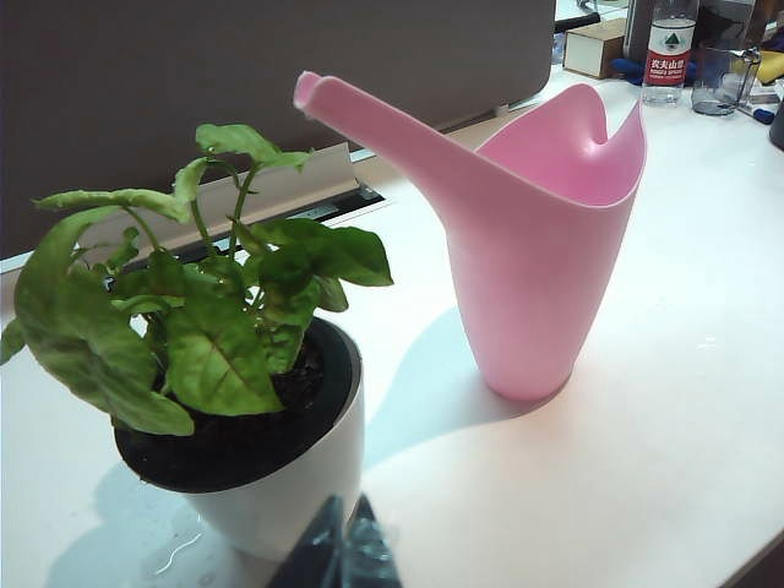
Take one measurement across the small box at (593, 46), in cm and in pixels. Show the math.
Real size ≈ 11.3 cm
Edges: (566, 44), (621, 49)
Apparent size = √((621 − 566)² + (49 − 44)²) = 55 px
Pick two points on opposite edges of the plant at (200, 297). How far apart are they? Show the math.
Real size ≈ 12.2 cm
Edges: (78, 191), (284, 371)
Apparent size = √((284 − 78)² + (371 − 191)²) = 274 px
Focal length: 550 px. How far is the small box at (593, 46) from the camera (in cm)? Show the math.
Distance = focal length × real size ÷ apparent size = 550 × 11.3 ÷ 55 = 113.0 cm
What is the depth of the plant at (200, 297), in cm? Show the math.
Distance = focal length × real size ÷ apparent size = 550 × 12.2 ÷ 274 = 24.5 cm
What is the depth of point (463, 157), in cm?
26.6
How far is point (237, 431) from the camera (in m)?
0.293
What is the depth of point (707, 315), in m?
0.524
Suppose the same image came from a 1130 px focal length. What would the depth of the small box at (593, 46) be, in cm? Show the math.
Distance = focal length × real size ÷ apparent size = 1130 × 11.3 ÷ 55 = 232.2 cm
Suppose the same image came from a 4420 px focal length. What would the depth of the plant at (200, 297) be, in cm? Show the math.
Distance = focal length × real size ÷ apparent size = 4420 × 12.2 ÷ 274 = 196.8 cm
